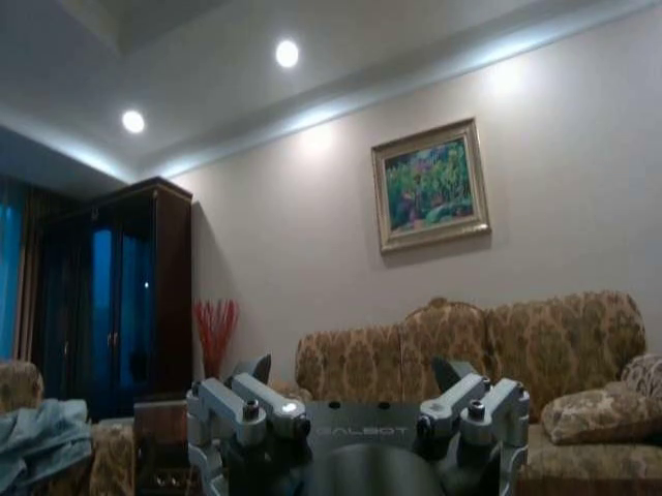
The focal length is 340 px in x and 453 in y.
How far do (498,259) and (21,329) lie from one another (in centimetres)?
432.4

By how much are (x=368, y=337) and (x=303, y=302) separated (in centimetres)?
72.1

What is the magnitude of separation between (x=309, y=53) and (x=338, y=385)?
192.0 cm

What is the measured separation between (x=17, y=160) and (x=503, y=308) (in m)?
4.123

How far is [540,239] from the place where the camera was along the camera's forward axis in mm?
2299

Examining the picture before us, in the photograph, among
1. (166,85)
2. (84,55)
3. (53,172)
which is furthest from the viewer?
(53,172)

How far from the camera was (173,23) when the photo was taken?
234.5cm

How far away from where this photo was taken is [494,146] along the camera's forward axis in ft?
8.138

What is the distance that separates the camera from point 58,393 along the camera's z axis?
3.046 metres

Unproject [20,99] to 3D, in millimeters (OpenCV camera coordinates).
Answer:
(-2525, -930, 2698)

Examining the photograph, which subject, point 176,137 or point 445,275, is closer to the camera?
point 445,275

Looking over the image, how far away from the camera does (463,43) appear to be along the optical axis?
262.6 centimetres

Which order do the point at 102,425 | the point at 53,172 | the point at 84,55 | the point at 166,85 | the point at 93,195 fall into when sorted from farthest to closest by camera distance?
1. the point at 93,195
2. the point at 53,172
3. the point at 166,85
4. the point at 84,55
5. the point at 102,425

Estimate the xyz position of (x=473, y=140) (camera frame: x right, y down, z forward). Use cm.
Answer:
(104.1, -63.7, 250.0)

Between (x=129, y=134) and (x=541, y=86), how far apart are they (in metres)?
3.628

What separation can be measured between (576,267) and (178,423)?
2.671m

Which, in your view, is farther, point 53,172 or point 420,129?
point 53,172

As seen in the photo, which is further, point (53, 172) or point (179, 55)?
point (53, 172)

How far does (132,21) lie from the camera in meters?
2.459

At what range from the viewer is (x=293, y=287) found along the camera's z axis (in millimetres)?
2875

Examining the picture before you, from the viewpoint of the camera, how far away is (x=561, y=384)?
1.811 metres

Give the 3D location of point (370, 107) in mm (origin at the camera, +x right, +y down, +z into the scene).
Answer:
(315, -931, 2857)

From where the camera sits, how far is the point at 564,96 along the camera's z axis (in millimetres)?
2361
